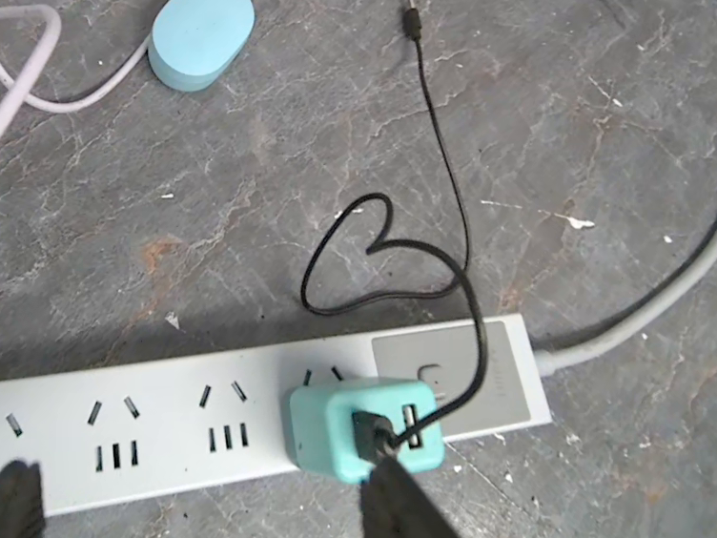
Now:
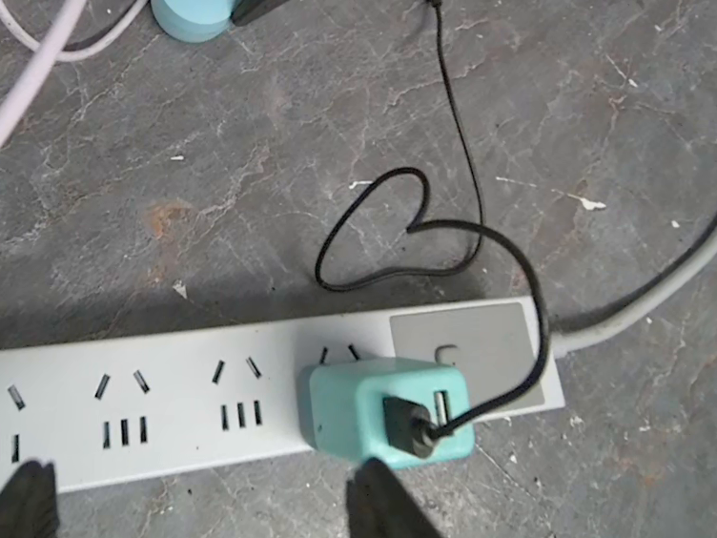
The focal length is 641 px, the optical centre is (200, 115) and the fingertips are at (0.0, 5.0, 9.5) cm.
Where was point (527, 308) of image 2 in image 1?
[512, 326]
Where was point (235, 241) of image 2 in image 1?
[224, 273]
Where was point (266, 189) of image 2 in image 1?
[253, 221]
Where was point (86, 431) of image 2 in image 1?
[80, 455]
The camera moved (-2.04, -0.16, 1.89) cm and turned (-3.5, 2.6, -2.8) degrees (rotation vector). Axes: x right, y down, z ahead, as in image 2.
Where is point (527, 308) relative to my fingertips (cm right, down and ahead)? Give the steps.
Match in image 1: (512, 326)
Lens distortion: small
Corrected for the turn = (512, 326) rotated by (3.5, -2.6, 2.8) degrees = (462, 293)
Parallax in x = 462 − 527 = -65 px
Pixels from centre = 462 − 200 = 262 px
Depth = (focal length × move right − pixels from centre × move ahead) / parallax = (641 × (-2.04) − 262 × 1.89) / (-65) = (-1307.64 − 495.18) / (-65) = -1802.82 / (-65) = 27.7 cm
Right of the camera ≈ 14.1 cm
Down from the camera ≈ 7.8 cm
From the fingertips = (right, down, depth) − fingertips = (14.1, 7.8, 27.7) − (0.0, 5.0, 9.5) = (14.1, 2.8, 18.2) cm
Would the fingertips close on that exact spot? no
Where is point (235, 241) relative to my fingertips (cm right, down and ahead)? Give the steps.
Match in image 1: (224, 273)
Lens distortion: small
Corrected for the turn = (224, 273) rotated by (3.5, -2.6, 2.8) degrees = (188, 232)
Parallax in x = 188 − 235 = -47 px
Pixels from centre = 188 − 200 = -12 px
Depth = (focal length × move right − pixels from centre × move ahead) / parallax = (641 × (-2.04) − (-12) × 1.89) / (-47) = (-1307.64 − (-22.68)) / (-47) = -1284.96 / (-47) = 27.3 cm
Right of the camera ≈ 1.5 cm
Down from the camera ≈ 5.1 cm
From the fingertips = (right, down, depth) − fingertips = (1.5, 5.1, 27.3) − (0.0, 5.0, 9.5) = (1.5, 0.1, 17.8) cm
Would the fingertips close on that exact spot? no
